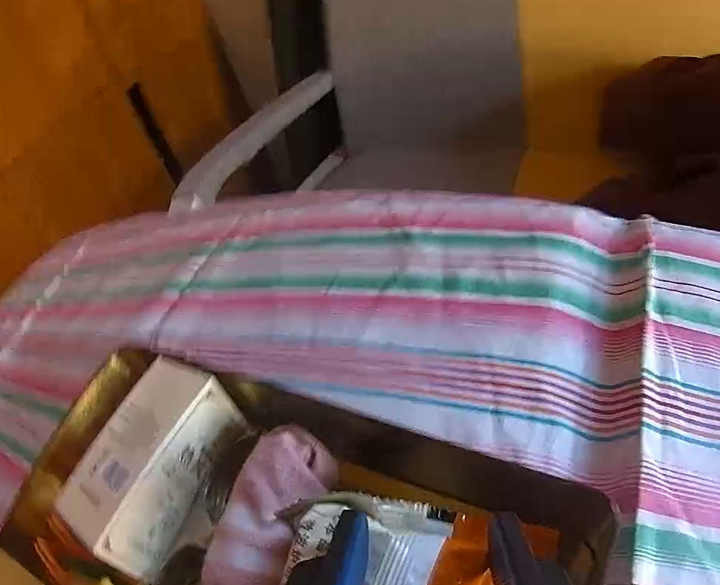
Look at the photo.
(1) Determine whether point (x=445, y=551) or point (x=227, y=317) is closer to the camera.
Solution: Point (x=445, y=551), by the look of it.
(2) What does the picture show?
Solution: A gripper reaches over an open box holding a white carton, a rolled pink cloth and some packets, on a table with a striped cloth and a chair behind it.
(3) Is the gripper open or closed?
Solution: It is open.
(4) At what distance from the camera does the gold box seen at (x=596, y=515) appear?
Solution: 10.6 centimeters, roughly.
